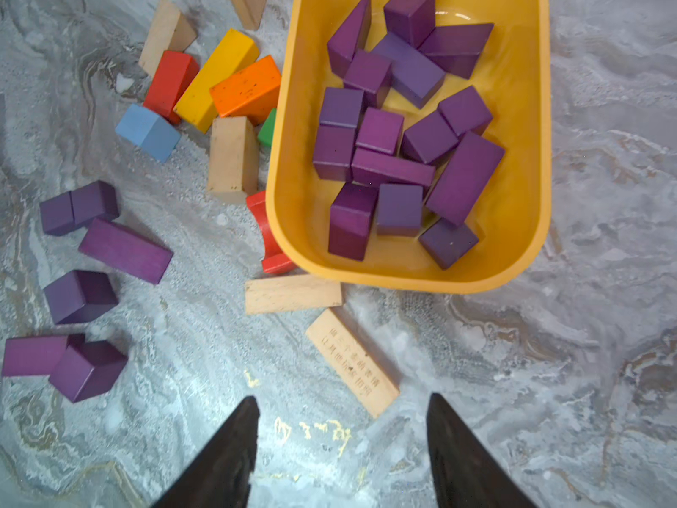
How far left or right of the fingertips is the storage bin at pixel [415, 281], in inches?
1.6 to the right
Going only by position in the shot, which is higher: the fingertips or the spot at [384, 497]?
the fingertips
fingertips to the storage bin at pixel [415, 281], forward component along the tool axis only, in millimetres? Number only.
72
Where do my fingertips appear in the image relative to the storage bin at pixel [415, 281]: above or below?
below
